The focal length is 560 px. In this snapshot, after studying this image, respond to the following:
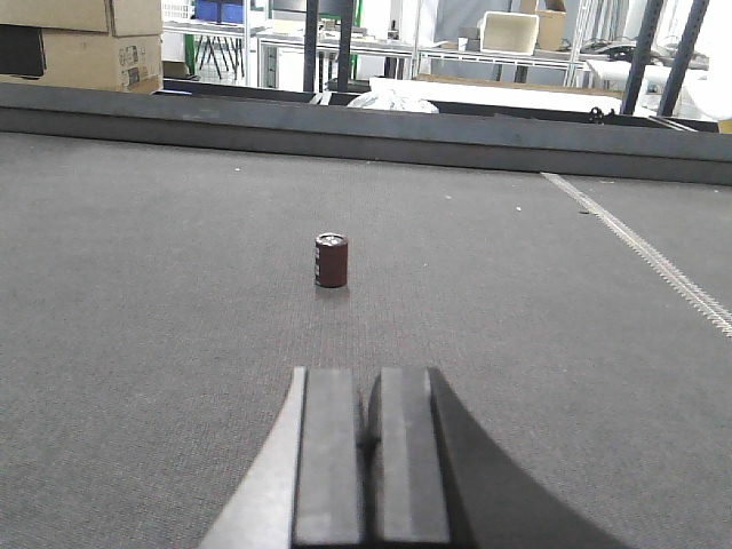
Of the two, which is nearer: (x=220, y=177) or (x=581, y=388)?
(x=581, y=388)

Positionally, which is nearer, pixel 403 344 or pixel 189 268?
pixel 403 344

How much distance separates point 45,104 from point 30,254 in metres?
0.477

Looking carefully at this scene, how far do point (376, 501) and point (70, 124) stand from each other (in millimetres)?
970

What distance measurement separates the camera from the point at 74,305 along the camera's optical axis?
1.438 feet

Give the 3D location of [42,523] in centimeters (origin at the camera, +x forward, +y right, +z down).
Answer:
(26.0, -14.6, 12.3)

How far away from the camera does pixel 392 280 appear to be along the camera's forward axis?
20.49 inches

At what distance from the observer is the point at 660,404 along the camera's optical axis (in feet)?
1.244

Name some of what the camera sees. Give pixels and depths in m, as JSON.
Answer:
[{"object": "capacitor", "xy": [331, 261], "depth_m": 0.489}, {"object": "ridged strip", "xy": [641, 247], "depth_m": 0.651}]

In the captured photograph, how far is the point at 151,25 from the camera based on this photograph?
1052 millimetres

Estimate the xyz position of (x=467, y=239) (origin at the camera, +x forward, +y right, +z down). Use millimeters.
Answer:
(631, 116, -17)

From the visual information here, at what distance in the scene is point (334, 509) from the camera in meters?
0.078

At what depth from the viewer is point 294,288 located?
1.608 feet

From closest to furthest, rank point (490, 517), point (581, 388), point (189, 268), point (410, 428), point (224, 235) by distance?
point (490, 517), point (410, 428), point (581, 388), point (189, 268), point (224, 235)

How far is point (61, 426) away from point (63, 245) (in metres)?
0.266

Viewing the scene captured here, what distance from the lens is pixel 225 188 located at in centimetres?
73.3

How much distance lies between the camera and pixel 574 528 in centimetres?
7.2

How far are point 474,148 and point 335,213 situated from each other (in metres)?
0.391
